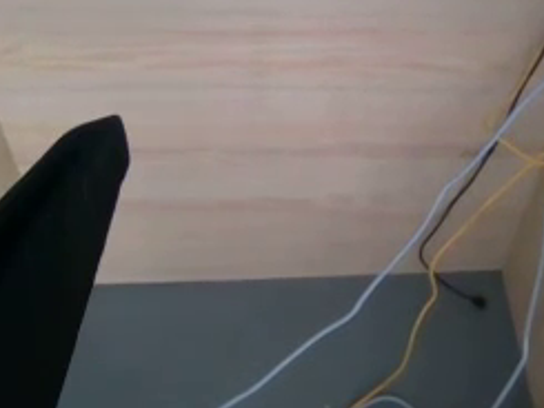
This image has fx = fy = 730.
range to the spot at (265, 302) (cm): 119
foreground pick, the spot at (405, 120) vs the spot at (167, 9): spot at (167, 9)
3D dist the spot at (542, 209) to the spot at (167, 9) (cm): 58
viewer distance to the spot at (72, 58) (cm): 87
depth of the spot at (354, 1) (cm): 81
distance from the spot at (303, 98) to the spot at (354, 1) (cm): 16
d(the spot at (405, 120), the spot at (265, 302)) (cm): 40
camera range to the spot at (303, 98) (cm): 92
